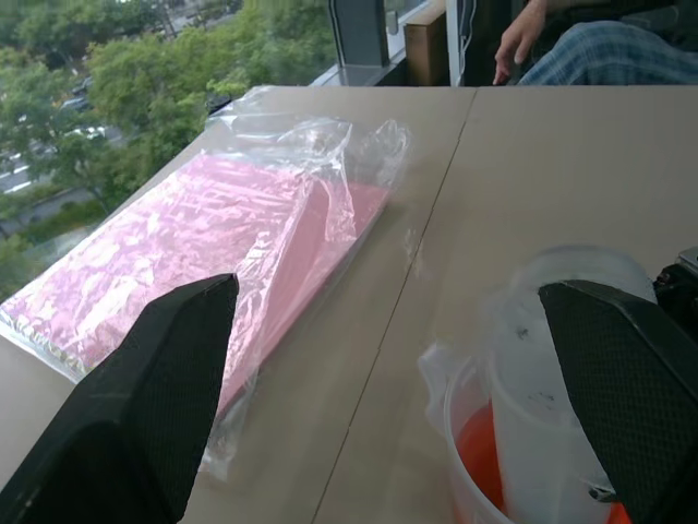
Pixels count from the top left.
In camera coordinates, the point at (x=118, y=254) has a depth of 17 in.
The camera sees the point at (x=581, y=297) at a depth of 3 in.
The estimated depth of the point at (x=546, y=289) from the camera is 4 in.
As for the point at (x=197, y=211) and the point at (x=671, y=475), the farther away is the point at (x=197, y=211).
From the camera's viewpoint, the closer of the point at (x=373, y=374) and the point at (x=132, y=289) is the point at (x=373, y=374).
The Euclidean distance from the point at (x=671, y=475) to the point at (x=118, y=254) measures 18 in.
